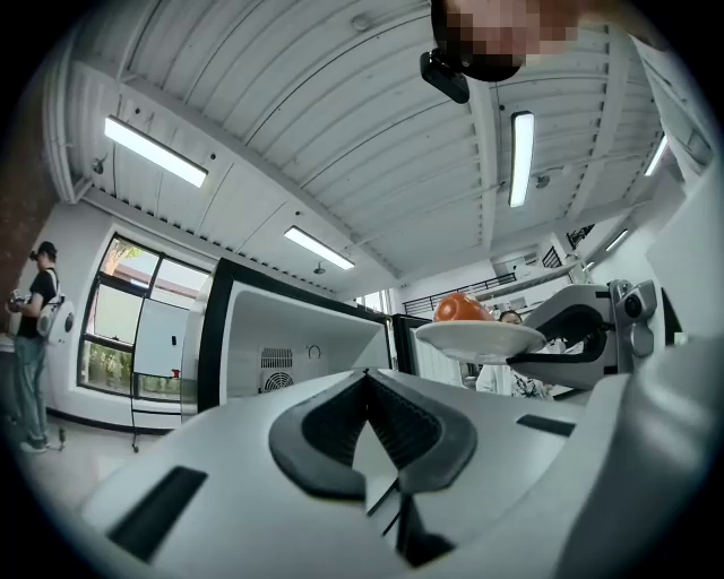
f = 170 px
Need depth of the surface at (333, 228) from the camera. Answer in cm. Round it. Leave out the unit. 215
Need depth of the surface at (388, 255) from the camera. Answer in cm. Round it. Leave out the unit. 320
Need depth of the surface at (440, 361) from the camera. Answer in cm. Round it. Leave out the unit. 54
